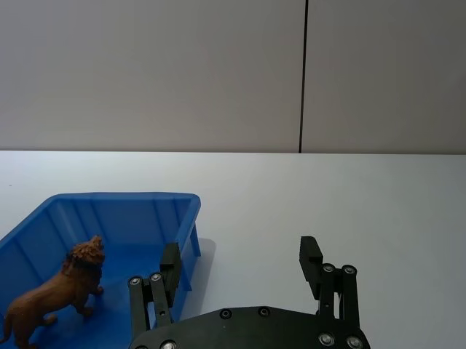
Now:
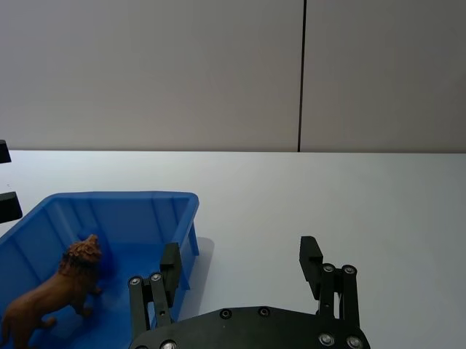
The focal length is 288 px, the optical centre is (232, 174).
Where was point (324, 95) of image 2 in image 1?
[325, 96]
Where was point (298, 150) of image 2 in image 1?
[300, 150]
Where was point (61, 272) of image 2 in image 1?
[64, 272]
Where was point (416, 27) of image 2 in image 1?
[417, 28]
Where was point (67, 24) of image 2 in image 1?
[69, 25]
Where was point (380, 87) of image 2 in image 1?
[381, 88]
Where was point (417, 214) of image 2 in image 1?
[419, 215]
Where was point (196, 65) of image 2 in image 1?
[198, 66]
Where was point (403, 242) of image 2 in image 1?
[404, 243]
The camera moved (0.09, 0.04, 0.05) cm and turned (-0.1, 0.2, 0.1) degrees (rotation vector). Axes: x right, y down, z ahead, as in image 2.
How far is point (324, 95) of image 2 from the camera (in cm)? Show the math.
In image 1: (325, 96)
Lens distortion: small
Without the rotation = (325, 96) rotated by (0.1, -0.2, -0.1) degrees = (324, 95)
Disparity in x = 324 − 324 = 0 px, too small to triangulate
Estimated depth ≈ 47.4 cm
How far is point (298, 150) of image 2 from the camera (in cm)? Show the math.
In image 1: (300, 150)
Lens distortion: small
Without the rotation = (300, 150) rotated by (0.1, -0.2, -0.1) degrees = (299, 149)
Disparity in x = 299 − 298 = 1 px, too small to triangulate
Estimated depth ≈ 53.6 cm
